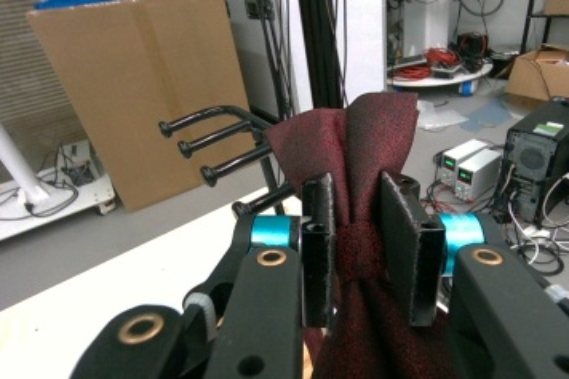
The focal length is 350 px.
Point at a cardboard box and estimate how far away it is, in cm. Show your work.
Pixel: (133, 87)
Edge pixels: (77, 113), (236, 50)
Apparent size = sqrt((236 - 77)**2 + (113 - 50)**2) = 171 px
True size ~ 75.5 cm
Depth = focal length * true size / apparent size = 350 * 75.5 / 171 = 154.5 cm
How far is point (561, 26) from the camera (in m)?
2.541
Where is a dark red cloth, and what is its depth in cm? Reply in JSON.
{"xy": [366, 143], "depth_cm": 12.2}
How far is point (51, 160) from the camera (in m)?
2.036
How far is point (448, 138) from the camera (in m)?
2.026
